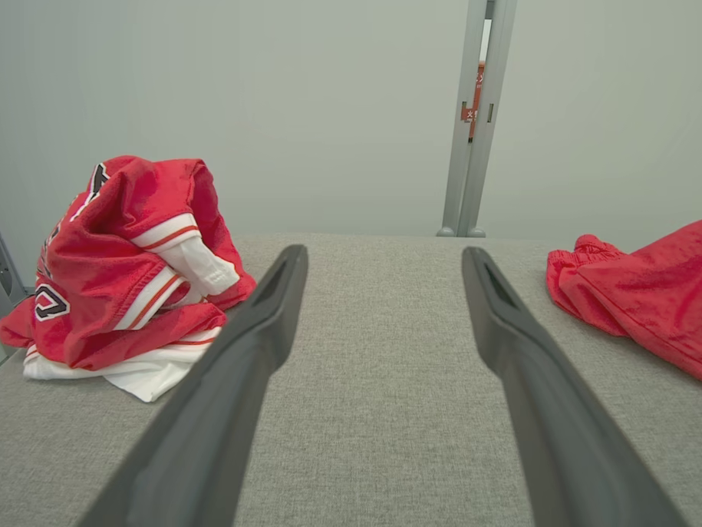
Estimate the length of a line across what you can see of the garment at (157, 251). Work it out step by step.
Physical span: about 18.8 cm
Edge pixels: (71, 378), (210, 175)
Span in the image = sqrt((210 - 71)^2 + (378 - 175)^2) = 246 px
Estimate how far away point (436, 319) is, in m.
0.327
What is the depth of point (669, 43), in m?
0.665
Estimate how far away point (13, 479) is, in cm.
20.3
